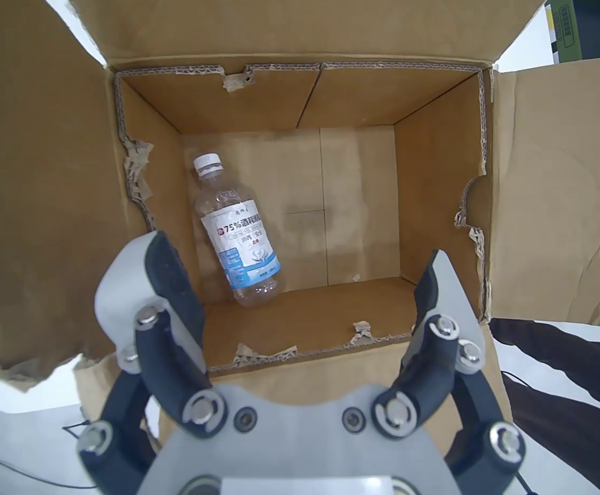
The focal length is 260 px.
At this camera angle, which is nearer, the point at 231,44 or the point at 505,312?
the point at 231,44

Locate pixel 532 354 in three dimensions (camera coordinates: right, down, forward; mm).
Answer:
(813, 378, 840)

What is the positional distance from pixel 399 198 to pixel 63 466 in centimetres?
161.2

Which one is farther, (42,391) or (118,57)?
(42,391)

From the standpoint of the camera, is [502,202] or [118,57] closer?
[118,57]

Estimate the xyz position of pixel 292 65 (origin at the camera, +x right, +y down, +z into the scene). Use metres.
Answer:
(-0.006, -0.142, 0.190)

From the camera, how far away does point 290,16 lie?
0.147 metres

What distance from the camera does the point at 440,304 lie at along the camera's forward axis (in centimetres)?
9.4

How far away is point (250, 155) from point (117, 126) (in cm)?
17.5

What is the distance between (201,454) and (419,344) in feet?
0.225

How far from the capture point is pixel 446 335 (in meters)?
0.081

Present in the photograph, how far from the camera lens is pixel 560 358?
0.729 m

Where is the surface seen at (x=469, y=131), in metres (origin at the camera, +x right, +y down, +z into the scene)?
(0.167, -0.114, 0.238)

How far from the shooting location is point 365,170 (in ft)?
1.187

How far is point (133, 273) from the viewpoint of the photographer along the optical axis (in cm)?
8.6

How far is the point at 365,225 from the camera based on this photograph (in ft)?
1.233

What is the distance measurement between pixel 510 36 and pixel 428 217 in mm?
191

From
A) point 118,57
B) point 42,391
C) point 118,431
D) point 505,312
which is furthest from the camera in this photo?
point 42,391

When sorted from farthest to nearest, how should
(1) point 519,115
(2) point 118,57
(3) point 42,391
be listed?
(3) point 42,391
(1) point 519,115
(2) point 118,57

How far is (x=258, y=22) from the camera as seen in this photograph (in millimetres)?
149

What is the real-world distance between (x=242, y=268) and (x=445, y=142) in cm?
26.4

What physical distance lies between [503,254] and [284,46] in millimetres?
267

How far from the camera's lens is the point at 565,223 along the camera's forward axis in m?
0.219
